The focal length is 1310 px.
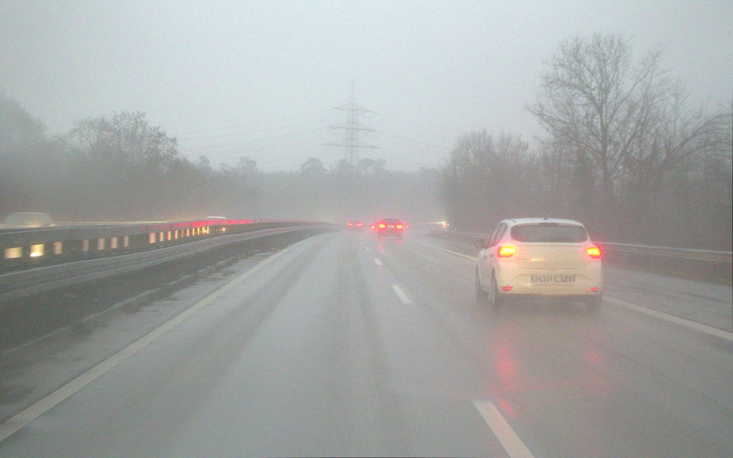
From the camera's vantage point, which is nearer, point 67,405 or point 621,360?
point 67,405

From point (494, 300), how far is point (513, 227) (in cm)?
112

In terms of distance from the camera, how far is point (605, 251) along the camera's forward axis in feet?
63.5

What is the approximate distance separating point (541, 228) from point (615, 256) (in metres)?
1.17

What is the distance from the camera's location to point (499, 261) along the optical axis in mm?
21809

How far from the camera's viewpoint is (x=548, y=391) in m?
19.4

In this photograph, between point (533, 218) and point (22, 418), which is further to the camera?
point (533, 218)

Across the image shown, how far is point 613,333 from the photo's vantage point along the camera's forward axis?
19239 millimetres

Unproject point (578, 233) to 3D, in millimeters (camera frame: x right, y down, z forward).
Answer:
(3176, 125, 19409)

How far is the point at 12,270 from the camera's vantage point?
1755 centimetres

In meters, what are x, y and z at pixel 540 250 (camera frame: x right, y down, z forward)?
(2.63, 0.39, 19.43)

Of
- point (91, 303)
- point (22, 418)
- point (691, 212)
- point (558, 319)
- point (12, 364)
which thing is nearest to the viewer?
point (22, 418)

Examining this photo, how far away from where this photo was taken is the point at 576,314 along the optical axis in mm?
19256

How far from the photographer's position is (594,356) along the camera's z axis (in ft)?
63.2

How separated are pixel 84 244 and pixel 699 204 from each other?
107 feet

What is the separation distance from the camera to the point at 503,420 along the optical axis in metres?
9.69

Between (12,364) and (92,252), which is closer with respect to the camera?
(12,364)

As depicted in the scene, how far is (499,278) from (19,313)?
360 inches

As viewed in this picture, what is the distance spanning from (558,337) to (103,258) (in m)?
7.99

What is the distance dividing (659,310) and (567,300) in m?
1.33

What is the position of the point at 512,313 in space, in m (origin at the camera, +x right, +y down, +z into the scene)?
(2.20, 1.32, 19.43)

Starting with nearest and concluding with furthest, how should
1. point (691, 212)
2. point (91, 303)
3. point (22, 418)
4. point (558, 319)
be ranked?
point (22, 418)
point (91, 303)
point (558, 319)
point (691, 212)

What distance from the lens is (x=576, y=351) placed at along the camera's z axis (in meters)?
19.3
